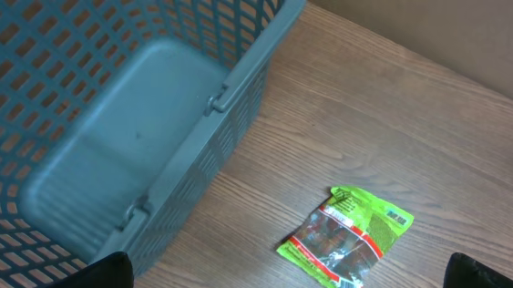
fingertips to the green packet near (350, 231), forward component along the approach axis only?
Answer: 11.2 inches
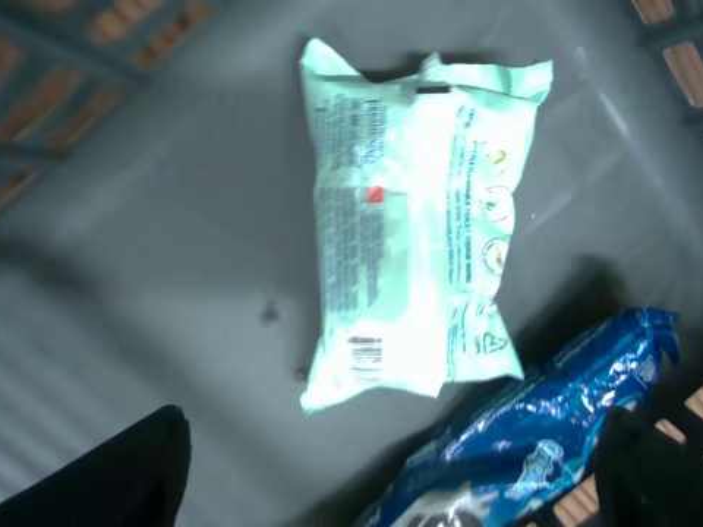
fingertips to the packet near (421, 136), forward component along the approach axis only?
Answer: 3.2 inches
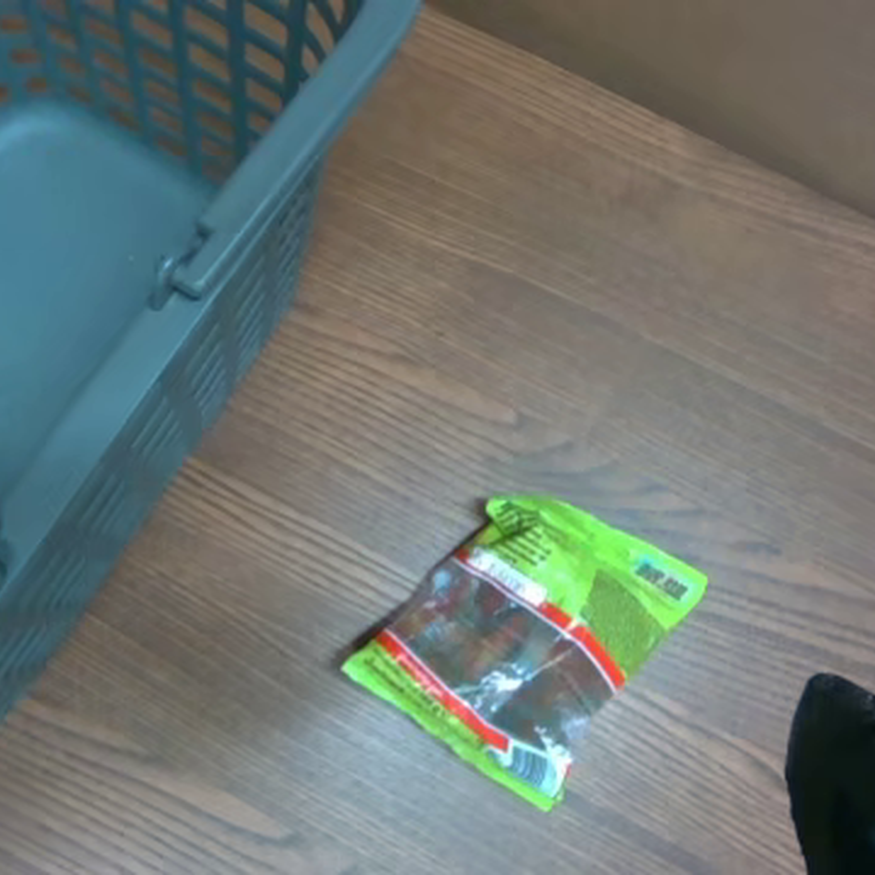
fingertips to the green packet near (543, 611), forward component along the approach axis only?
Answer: 11.2 inches
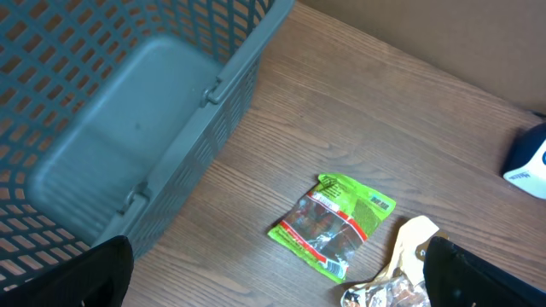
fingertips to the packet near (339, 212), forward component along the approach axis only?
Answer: 11.3 inches
